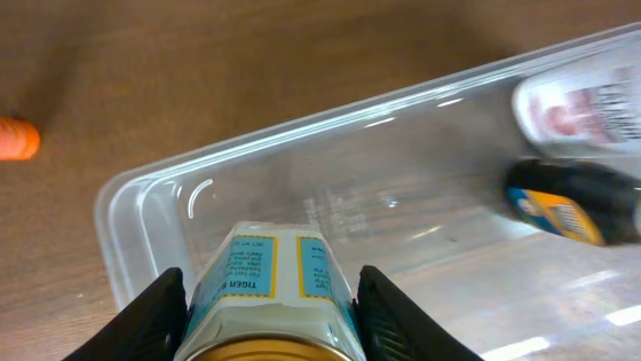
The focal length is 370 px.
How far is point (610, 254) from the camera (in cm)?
27.5
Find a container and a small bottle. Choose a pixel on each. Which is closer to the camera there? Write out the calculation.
Container: pixel (382, 170), depth ≈ 27.2 cm
Small bottle: pixel (570, 196), depth ≈ 20.9 cm
Comparison: 20.9 < 27.2
Closer: small bottle
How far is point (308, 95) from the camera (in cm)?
27.2
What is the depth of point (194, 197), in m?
0.270
